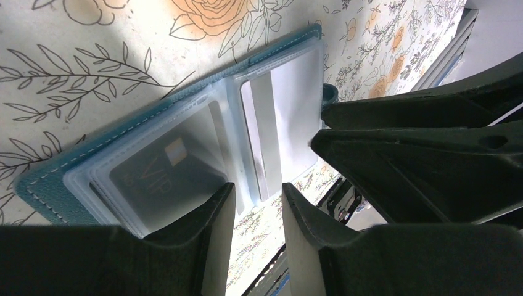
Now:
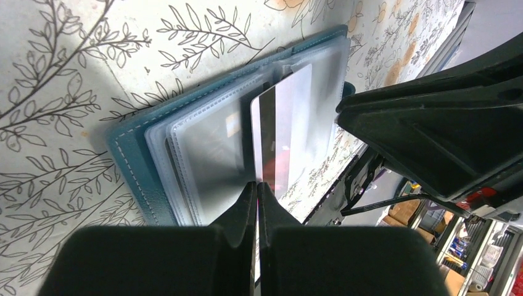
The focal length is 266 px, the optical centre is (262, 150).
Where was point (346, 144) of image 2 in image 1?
[324, 169]
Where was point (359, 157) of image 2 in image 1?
[343, 180]
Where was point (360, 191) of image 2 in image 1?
[346, 216]
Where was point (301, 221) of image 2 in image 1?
[274, 252]
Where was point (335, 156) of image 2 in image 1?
[310, 184]
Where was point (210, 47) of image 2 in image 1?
[93, 91]
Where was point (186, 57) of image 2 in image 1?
[55, 106]
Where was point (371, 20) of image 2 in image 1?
[338, 38]
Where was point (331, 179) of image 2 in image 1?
hidden
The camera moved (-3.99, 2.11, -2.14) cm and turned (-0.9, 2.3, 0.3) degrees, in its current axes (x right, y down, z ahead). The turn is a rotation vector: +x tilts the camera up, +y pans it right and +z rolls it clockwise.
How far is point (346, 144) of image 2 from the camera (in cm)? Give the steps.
Match in image 1: (324, 169)
Lens distortion: small
Without the rotation = (324, 169) rotated by (0.9, -2.3, -0.3) degrees = (313, 164)
Shift in x = 313 − 346 = -33 px
Pixels from centre = 313 − 262 = 51 px
Depth = (focal length × move right − pixels from centre × move ahead) / shift = (266 × (-3.99) − 51 × (-2.14)) / (-33) = (-1061.34 − (-109.14)) / (-33) = -952.2 / (-33) = 28.9 cm
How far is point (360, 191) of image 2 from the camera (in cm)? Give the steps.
Match in image 1: (346, 216)
Lens distortion: small
Without the rotation = (346, 216) rotated by (0.9, -2.3, -0.3) degrees = (334, 210)
Shift in x = 334 − 360 = -26 px
Pixels from centre = 334 − 262 = 72 px
Depth = (focal length × move right − pixels from centre × move ahead) / shift = (266 × (-3.99) − 72 × (-2.14)) / (-26) = (-1061.34 − (-154.08)) / (-26) = -907.26 / (-26) = 34.9 cm
